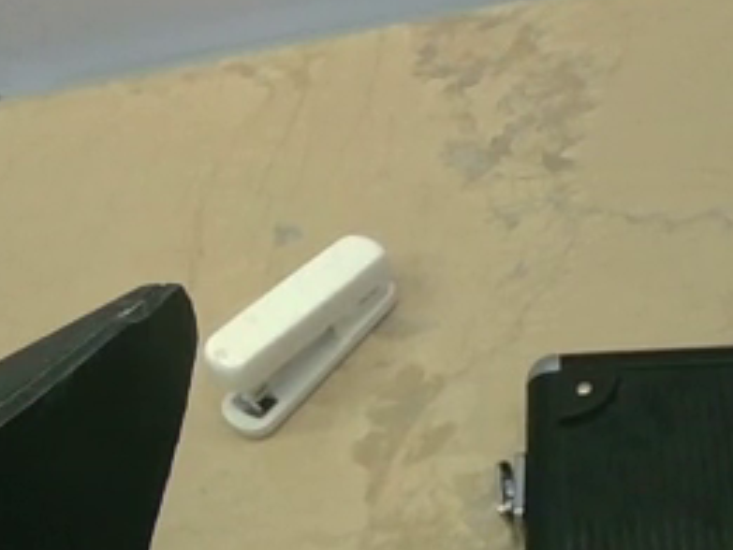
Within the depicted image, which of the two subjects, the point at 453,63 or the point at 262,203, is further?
the point at 453,63

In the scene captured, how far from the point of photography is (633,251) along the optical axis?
55.8 cm

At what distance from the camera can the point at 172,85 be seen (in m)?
0.734

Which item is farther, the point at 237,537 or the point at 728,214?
the point at 728,214

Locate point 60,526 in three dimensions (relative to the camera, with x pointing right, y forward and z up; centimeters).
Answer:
(-2.9, 11.5, -2.4)

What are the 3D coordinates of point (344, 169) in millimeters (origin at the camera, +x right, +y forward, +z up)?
(-12, 645, 62)

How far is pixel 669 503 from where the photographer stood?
392 mm

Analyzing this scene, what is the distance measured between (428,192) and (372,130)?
6.9 cm

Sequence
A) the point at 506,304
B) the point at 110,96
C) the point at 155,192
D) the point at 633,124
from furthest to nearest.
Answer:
the point at 110,96 → the point at 155,192 → the point at 633,124 → the point at 506,304

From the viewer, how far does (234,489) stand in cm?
51.5

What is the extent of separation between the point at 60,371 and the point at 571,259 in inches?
18.41

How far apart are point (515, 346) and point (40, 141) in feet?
1.157

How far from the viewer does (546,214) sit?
58.6 centimetres

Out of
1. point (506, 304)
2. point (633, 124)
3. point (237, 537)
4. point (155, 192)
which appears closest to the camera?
point (237, 537)

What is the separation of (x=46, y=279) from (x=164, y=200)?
78mm

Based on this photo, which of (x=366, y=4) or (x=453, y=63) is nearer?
(x=453, y=63)

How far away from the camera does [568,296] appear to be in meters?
0.546

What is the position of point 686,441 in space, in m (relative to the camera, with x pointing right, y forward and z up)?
(0.119, 0.407, -0.062)

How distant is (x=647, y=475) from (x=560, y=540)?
1.59 inches

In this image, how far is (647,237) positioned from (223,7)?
35.0cm

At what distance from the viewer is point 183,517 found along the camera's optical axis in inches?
20.08

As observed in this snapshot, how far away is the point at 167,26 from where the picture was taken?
0.763 meters

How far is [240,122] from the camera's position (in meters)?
0.694
